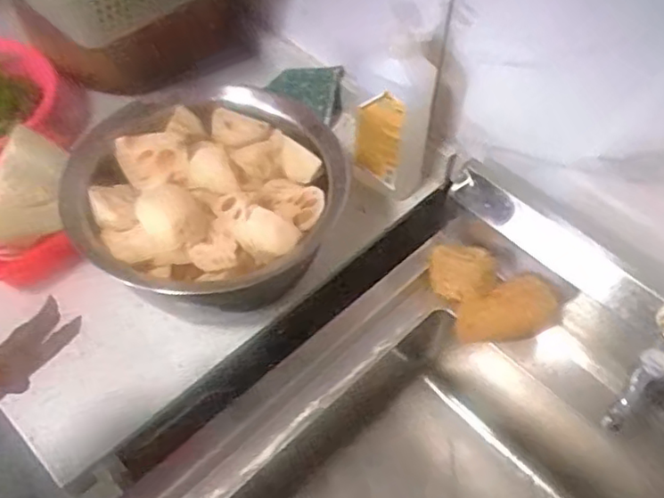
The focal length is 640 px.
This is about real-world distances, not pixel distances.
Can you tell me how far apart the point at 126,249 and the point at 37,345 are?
229mm

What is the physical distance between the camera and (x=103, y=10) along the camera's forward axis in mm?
763

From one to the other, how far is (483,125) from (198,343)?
44.1 centimetres

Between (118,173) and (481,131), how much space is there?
44.5 cm

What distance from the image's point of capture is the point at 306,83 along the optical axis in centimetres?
93.5

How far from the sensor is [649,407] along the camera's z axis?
720 mm

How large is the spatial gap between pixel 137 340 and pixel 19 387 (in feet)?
0.938

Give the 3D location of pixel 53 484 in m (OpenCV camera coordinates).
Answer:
(-0.279, 0.237, 0.662)

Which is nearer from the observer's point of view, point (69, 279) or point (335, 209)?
point (335, 209)

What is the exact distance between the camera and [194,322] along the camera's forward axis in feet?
2.452

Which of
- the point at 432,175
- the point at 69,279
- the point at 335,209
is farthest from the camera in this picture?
the point at 432,175

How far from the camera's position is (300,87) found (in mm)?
937

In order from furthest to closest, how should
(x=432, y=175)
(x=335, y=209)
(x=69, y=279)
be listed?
(x=432, y=175) → (x=69, y=279) → (x=335, y=209)

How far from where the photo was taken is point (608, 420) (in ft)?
1.992

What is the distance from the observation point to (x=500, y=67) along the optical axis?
29.44 inches

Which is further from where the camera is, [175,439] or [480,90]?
[480,90]

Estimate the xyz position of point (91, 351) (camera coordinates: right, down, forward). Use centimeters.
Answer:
(-26.5, 11.3, 72.3)

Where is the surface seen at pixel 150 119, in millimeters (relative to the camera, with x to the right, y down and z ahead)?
(-206, -147, 738)

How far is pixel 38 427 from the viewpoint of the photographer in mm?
685

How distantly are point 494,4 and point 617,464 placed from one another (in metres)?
0.598

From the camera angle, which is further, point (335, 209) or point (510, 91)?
point (510, 91)

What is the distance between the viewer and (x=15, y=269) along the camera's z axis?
0.767 meters

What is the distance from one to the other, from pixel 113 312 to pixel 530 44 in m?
0.560
